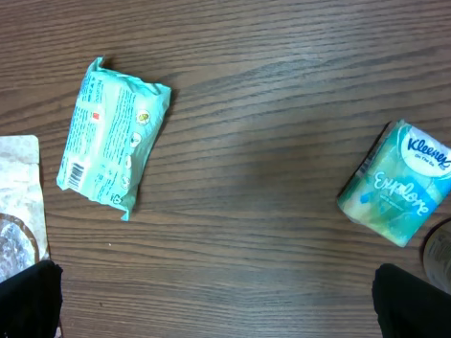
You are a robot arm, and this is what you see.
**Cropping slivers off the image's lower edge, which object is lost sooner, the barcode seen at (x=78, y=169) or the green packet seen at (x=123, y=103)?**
the barcode

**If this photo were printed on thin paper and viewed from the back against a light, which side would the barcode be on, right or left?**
right

